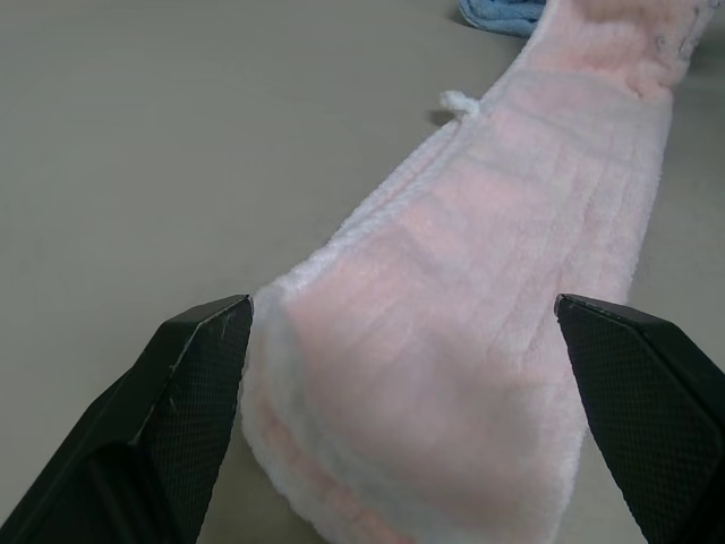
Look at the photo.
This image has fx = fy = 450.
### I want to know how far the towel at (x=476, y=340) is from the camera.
The camera is separated from the towel at (x=476, y=340) by 15.0cm.

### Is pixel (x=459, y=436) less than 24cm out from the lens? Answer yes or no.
Yes.

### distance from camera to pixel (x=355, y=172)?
The distance between the lens and pixel (x=355, y=172) is 24.3cm.

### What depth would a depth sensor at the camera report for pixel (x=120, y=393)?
Along the camera's viewing axis, pixel (x=120, y=393) is 6.3cm out.

